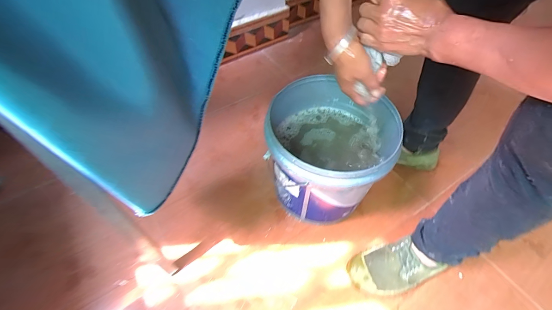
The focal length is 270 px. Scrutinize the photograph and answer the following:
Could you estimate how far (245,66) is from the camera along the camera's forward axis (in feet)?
3.507

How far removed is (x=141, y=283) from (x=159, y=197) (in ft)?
0.849

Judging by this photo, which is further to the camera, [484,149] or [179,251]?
[484,149]

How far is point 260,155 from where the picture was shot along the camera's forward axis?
785 millimetres

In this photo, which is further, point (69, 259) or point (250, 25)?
point (250, 25)

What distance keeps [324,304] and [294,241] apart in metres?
0.146

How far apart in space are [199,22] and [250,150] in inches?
15.16

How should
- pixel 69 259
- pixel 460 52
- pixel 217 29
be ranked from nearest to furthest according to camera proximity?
1. pixel 460 52
2. pixel 217 29
3. pixel 69 259

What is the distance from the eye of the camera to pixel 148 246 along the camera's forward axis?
2.049ft

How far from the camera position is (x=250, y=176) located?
0.740 metres

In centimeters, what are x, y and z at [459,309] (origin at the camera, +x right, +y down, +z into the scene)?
(38.0, 32.1, 56.9)

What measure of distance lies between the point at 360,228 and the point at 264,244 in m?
0.237

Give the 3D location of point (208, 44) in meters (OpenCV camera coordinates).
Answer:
(-0.130, -0.213, 0.532)

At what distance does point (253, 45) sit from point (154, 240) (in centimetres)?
79.6

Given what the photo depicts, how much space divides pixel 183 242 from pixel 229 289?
0.496ft

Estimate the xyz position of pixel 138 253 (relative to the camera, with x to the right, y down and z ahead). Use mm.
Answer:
(-316, 226, 629)

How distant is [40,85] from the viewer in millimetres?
222

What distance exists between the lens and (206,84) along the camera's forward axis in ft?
1.790

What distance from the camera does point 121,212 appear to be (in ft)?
2.231

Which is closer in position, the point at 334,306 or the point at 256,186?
the point at 334,306

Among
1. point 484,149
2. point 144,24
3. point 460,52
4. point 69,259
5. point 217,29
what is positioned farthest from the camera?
point 484,149

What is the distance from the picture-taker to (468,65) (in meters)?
0.333

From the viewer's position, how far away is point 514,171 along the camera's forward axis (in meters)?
0.338
